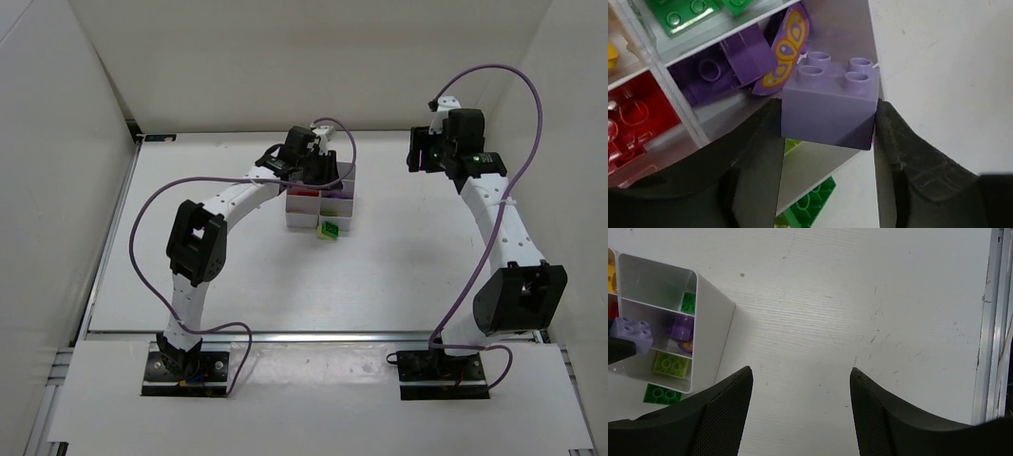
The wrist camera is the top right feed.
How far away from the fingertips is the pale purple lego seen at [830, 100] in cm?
From the end effector fingertips to the pale purple lego seen at [830, 100] it is 1.9 cm.
